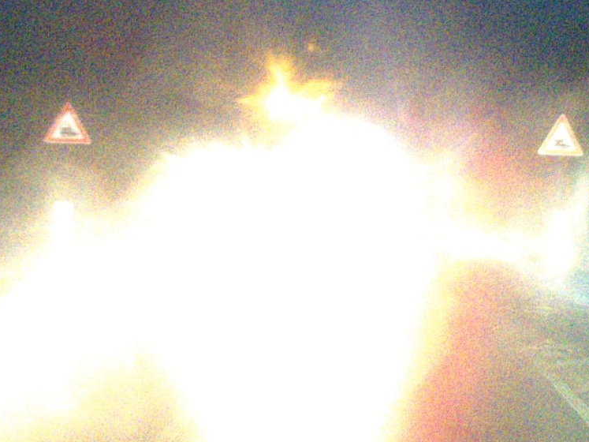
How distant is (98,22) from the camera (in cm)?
2457

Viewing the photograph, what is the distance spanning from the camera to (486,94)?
2420cm

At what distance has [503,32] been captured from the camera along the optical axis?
23.9 meters

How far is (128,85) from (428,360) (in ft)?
42.7

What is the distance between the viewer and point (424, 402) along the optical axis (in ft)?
33.8

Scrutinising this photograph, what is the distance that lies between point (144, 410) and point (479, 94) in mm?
15315

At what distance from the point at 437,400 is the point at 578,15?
15.0m

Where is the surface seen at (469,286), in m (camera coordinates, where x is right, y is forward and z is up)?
(3.39, 24.54, -1.22)

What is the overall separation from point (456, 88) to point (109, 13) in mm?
6724

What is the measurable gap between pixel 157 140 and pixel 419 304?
587 centimetres

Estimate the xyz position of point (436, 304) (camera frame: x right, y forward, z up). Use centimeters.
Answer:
(273, 2441, -153)

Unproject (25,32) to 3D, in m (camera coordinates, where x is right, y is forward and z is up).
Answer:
(-5.00, 24.44, 3.36)

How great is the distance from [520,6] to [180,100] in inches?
266

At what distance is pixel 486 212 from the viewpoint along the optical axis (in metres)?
24.3

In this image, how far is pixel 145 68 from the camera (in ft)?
81.5

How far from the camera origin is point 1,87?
2440 cm

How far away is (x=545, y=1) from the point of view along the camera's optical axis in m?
23.9

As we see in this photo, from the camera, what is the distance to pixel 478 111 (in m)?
24.3
